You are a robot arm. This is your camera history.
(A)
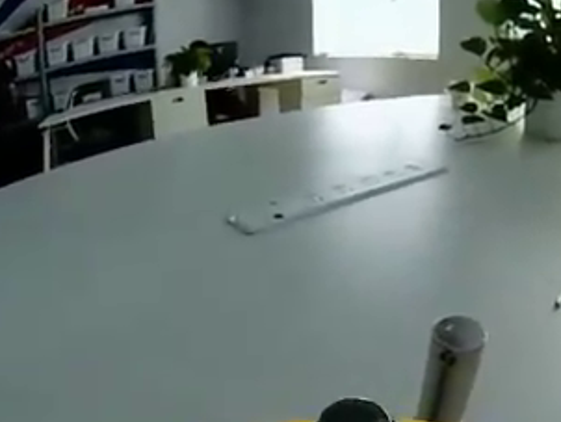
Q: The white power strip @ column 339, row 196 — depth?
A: About 42.7 centimetres
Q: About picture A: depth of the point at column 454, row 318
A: About 12.6 centimetres
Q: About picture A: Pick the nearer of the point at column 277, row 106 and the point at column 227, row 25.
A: The point at column 277, row 106
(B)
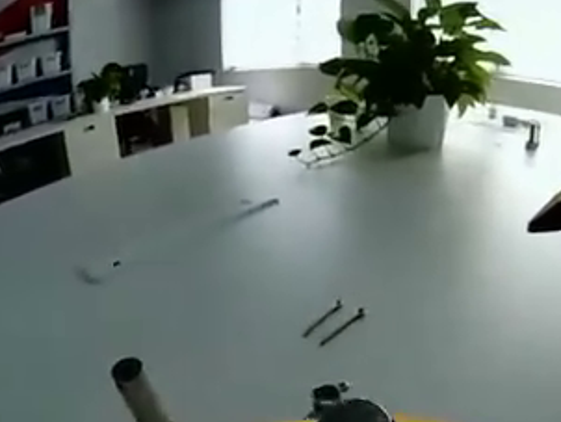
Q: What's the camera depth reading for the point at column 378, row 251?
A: About 41.4 centimetres
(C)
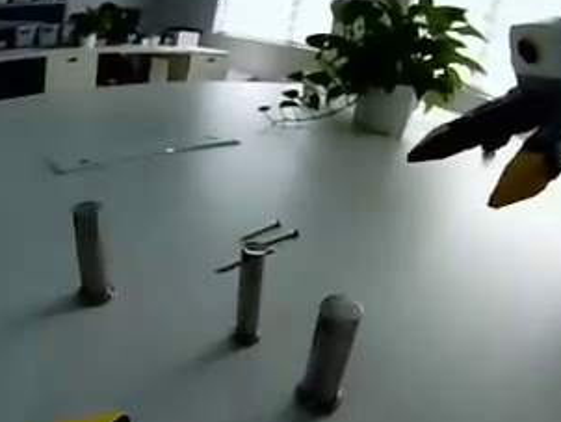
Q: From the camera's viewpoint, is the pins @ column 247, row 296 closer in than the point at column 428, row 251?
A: Yes
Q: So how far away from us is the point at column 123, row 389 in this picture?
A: About 18.1 centimetres
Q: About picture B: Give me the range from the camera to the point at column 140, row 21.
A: About 481.3 centimetres
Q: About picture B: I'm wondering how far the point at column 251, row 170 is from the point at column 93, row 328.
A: About 47.4 centimetres
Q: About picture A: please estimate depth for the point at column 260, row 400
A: About 17.9 centimetres
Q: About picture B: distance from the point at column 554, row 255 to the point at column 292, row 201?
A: About 36.2 centimetres
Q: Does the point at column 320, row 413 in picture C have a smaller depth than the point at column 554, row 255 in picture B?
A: Yes
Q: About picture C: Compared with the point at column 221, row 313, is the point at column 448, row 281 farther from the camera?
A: Yes
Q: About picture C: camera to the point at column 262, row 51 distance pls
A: About 355.1 centimetres
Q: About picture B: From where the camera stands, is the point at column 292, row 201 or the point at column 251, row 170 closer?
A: The point at column 292, row 201
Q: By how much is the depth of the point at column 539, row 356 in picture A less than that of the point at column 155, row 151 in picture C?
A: 35.2 centimetres
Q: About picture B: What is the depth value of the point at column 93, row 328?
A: About 32.9 centimetres
